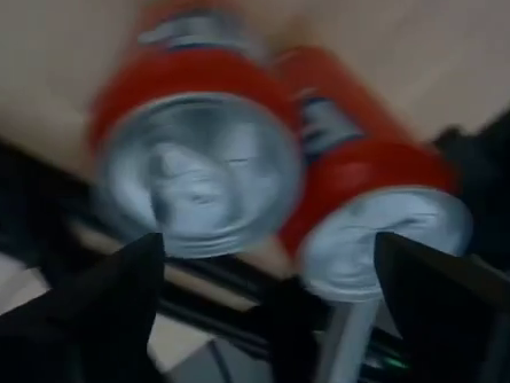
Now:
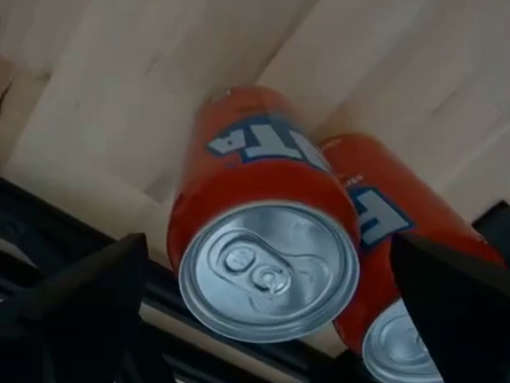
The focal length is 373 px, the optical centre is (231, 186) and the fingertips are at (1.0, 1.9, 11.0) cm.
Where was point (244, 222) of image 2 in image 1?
[174, 123]
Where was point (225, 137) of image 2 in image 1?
[156, 28]
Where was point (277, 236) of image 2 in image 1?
[212, 140]
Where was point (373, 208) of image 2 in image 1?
[322, 119]
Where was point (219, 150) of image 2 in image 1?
[147, 40]
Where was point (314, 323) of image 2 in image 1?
[252, 237]
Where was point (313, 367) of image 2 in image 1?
[262, 288]
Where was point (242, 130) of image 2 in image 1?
[176, 21]
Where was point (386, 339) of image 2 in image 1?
[325, 253]
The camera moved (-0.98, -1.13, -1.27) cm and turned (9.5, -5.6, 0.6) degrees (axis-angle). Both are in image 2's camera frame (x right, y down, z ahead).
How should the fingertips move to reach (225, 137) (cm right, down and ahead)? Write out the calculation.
Match in image 1: (156, 28)
Lens distortion: small
Without the rotation = (156, 28) rotated by (-9.5, 5.6, -0.6) degrees = (195, 99)
Shift in y = 99 − 137 = -38 px
Pixels from centre = 99 − 186 = -87 px
Depth = (focal length × move down − pixels from centre × move ahead) ÷ shift = (373 × (-1.13) − (-87) × (-1.27)) ÷ (-38) = (-421.49 − 110.49) ÷ (-38) = -531.98 ÷ (-38) = 14.0 cm
Right of the camera = (x − centre x) × depth ÷ focal length = (225 − 231) × 14.0 ÷ 373 = -0.2 cm
Down from the camera = (y − centre y) × depth ÷ focal length = (137 − 186) × 14.0 ÷ 373 = -1.8 cm
From the fingertips = (right, down, depth) − fingertips = (-0.2, -1.8, 14.0) − (1.0, 1.9, 11.0) = (-1.2, -3.7, 3.0) cm
Would closing now pinch that exact spot? no
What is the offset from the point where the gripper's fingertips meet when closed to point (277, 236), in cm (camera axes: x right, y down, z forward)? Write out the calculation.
Match in image 1: (212, 140)
Lens distortion: small
Without the rotation = (212, 140) rotated by (-9.5, 5.6, -0.6) degrees = (248, 202)
Shift in y = 202 − 236 = -34 px
Pixels from centre = 202 − 186 = 16 px
Depth = (focal length × move down − pixels from centre × move ahead) ÷ shift = (373 × (-1.13) − 16 × (-1.27)) ÷ (-34) = (-421.49 − (-20.32)) ÷ (-34) = -401.17 ÷ (-34) = 11.8 cm
Right of the camera = (x − centre x) × depth ÷ focal length = (277 − 231) × 11.8 ÷ 373 = 1.5 cm
Down from the camera = (y − centre y) × depth ÷ focal length = (236 − 186) × 11.8 ÷ 373 = 1.6 cm
From the fingertips = (right, down, depth) − fingertips = (1.5, 1.6, 11.8) − (1.0, 1.9, 11.0) = (0.5, -0.3, 0.8) cm
Would closing now pinch that exact spot? maybe
